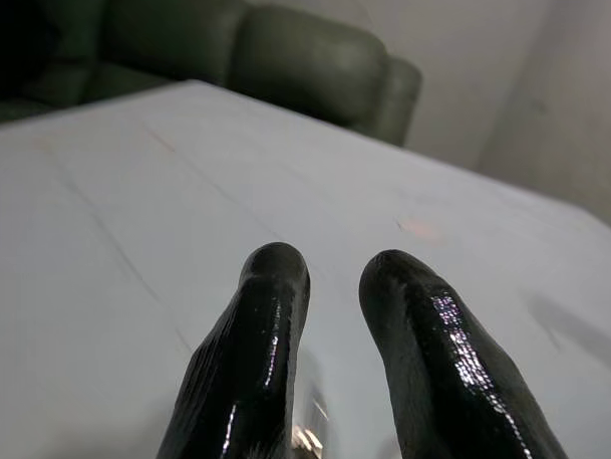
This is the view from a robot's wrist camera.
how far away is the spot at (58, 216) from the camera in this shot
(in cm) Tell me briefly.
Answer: 25.4 centimetres, roughly.
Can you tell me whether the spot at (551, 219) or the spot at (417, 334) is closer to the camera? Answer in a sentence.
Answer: The closer one is the spot at (417, 334).
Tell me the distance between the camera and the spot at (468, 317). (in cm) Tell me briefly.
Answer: Close to 7.0 centimetres.
